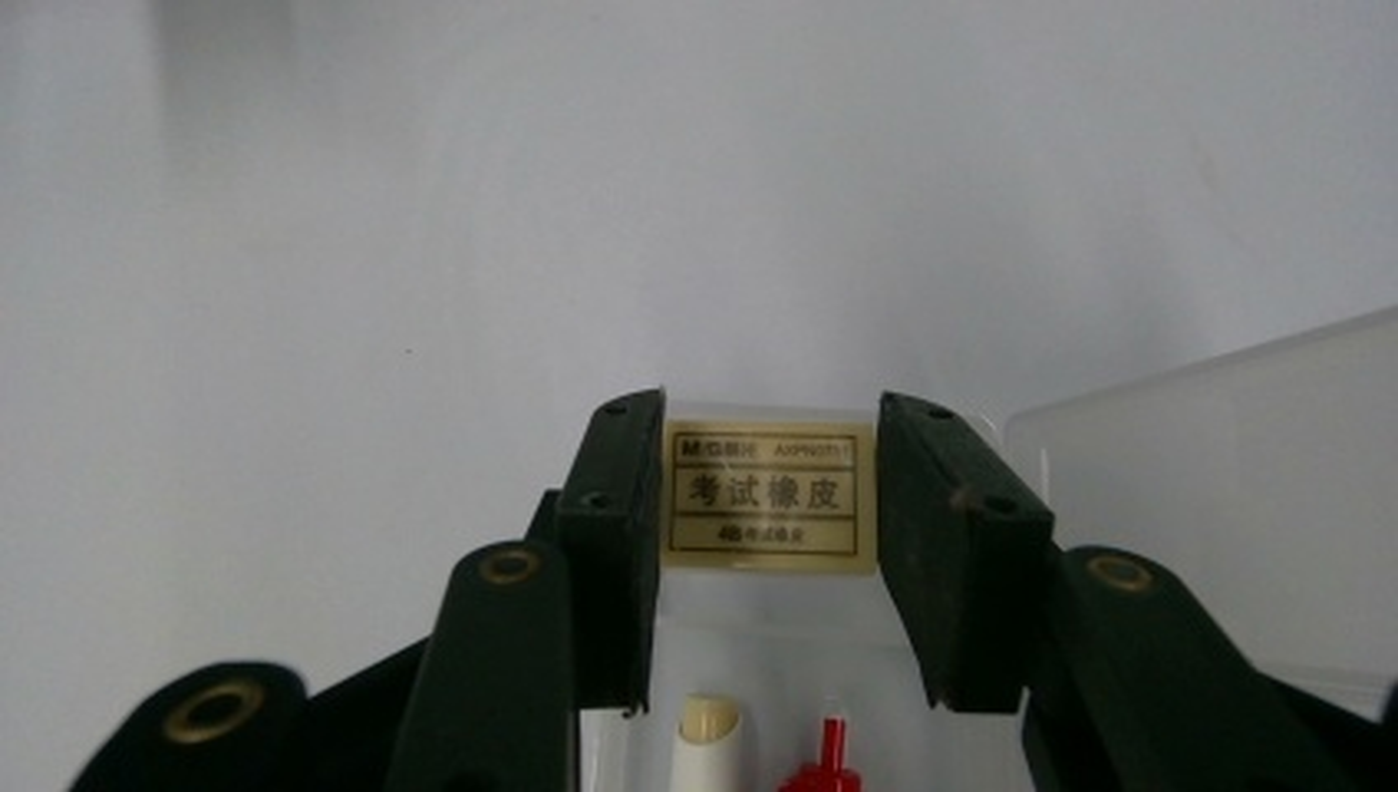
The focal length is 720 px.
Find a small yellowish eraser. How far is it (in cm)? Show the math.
Location: (769, 499)
Endpoints: (768, 567), (771, 422)
Apparent size = sqrt((771 - 768)**2 + (567 - 422)**2) = 145 px
Actual size ~ 1.9 cm
Distance = focal length * actual size / apparent size = 720 * 1.9 / 145 = 9.4 cm
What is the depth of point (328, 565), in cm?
16.0
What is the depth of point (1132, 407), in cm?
15.7
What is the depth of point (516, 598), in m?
0.056
